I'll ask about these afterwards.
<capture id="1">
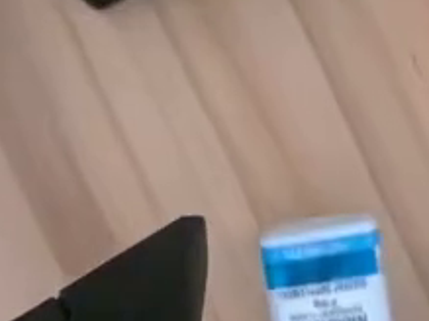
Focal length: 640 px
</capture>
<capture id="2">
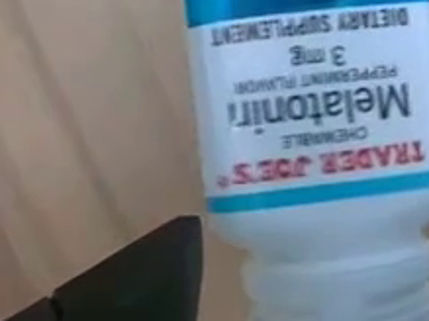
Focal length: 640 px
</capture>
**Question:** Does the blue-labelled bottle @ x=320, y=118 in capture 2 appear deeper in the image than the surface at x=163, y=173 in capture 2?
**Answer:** No

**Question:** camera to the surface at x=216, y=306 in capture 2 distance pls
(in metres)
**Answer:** Roughly 0.16 meters

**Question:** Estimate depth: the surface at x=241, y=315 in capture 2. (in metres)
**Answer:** Roughly 0.16 meters

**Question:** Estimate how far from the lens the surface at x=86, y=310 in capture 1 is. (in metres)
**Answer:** Roughly 0.07 meters

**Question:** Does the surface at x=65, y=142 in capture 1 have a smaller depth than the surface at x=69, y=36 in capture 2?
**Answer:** No

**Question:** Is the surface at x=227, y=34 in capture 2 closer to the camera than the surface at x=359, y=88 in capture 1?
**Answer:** Yes

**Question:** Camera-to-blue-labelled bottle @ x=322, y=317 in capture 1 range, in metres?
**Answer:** Roughly 0.24 meters

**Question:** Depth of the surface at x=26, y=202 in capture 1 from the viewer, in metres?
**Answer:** Roughly 0.30 meters

